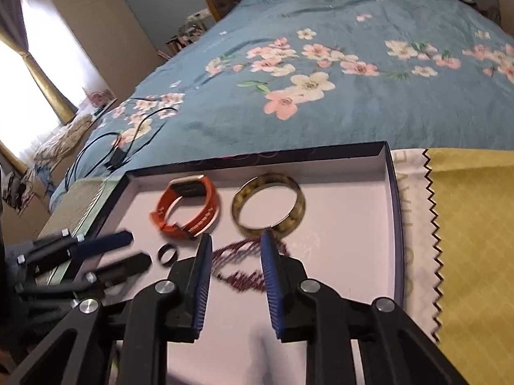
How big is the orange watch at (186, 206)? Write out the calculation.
Real span ≈ 6.6 cm
Opposite edges: (169, 236), (206, 176)
Span in pixels = √((206 − 169)² + (236 − 176)²) = 70 px
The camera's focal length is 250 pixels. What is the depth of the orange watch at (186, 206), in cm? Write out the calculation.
Depth = focal length × real span ÷ span in pixels = 250 × 6.6 ÷ 70 = 23.6 cm
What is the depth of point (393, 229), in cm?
13.3
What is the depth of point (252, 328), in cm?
14.6
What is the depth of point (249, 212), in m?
0.22
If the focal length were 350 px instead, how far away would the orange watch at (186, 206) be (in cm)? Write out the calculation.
Depth = focal length × real span ÷ span in pixels = 350 × 6.6 ÷ 70 = 33.0 cm
